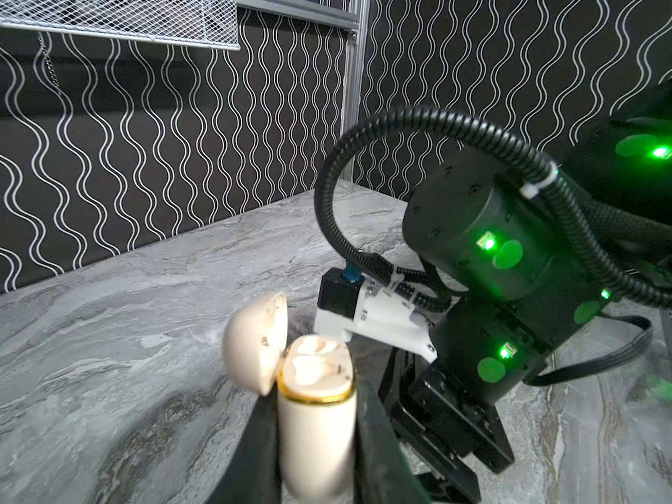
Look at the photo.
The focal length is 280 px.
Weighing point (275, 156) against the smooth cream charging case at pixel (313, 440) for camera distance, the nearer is the smooth cream charging case at pixel (313, 440).
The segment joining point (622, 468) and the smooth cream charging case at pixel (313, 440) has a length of 0.368m.
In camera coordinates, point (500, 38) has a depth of 0.564m.
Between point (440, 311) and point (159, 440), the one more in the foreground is point (440, 311).
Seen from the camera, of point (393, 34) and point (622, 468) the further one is point (393, 34).
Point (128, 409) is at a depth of 0.275m.
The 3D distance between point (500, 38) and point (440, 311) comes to 0.621m.
